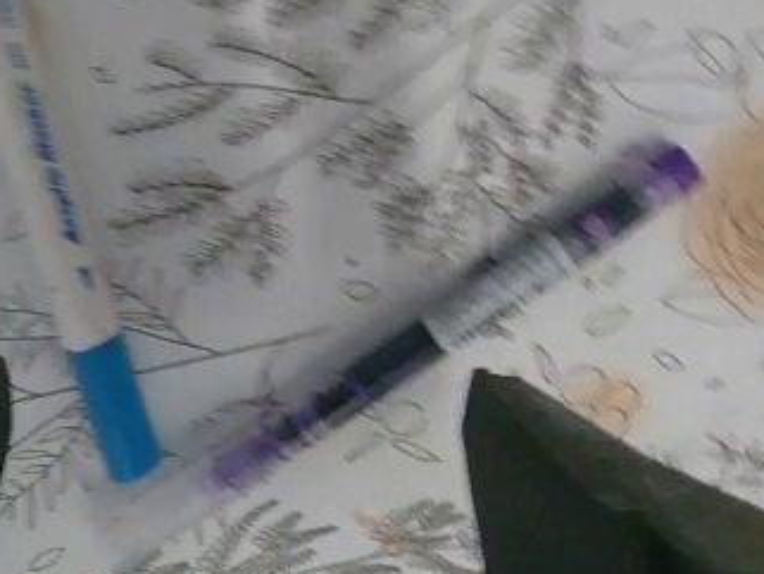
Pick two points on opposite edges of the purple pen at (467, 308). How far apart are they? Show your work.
True size ≈ 14.2 cm
Edges: (114, 545), (691, 158)
Apparent size = √((691 - 114)² + (545 - 158)²) = 695 px
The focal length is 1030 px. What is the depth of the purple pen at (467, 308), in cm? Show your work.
Distance = focal length × true size / apparent size = 1030 × 14.2 / 695 = 21.0 cm
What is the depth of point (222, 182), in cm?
20.5
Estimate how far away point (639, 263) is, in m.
0.20
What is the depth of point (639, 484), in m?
0.10
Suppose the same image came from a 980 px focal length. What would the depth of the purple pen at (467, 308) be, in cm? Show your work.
Distance = focal length × true size / apparent size = 980 × 14.2 / 695 = 20.0 cm
